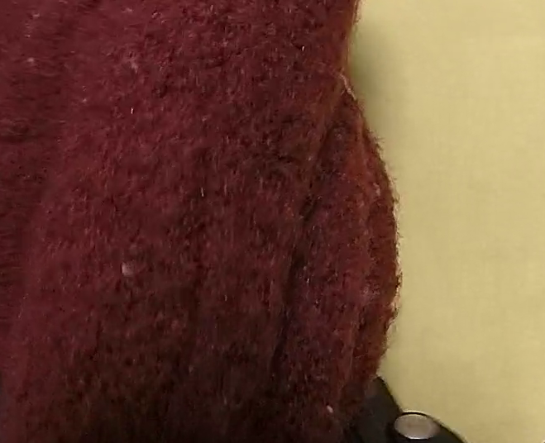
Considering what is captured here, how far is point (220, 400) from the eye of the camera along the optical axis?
7.3 centimetres

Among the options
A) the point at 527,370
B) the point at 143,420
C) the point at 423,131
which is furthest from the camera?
the point at 423,131

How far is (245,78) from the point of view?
3.14 inches

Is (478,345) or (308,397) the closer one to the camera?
(308,397)

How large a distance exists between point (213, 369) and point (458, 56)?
152mm

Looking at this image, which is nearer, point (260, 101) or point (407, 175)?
point (260, 101)

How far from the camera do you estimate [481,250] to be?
0.159 m

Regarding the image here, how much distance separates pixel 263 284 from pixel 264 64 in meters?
0.035

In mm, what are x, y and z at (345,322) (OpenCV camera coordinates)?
(12, 17, 83)

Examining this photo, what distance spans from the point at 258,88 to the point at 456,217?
4.17 inches

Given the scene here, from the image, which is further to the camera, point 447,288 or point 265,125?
point 447,288

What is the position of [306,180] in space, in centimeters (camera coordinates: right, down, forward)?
(0.6, -0.7, 8.4)

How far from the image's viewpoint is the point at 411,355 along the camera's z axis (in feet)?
0.505

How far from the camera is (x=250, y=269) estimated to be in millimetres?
77

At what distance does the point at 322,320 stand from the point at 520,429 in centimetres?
11.1

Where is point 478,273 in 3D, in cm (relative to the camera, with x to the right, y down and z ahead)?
(6.8, 1.7, 15.8)

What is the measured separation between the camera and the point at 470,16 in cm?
17.7

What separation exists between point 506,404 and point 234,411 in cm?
11.5

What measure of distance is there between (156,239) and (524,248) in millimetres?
132

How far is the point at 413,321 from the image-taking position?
157 mm

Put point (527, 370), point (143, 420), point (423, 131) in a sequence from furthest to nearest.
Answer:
point (423, 131), point (527, 370), point (143, 420)

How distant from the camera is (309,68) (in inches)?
3.30

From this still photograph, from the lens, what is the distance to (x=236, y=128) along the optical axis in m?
0.078
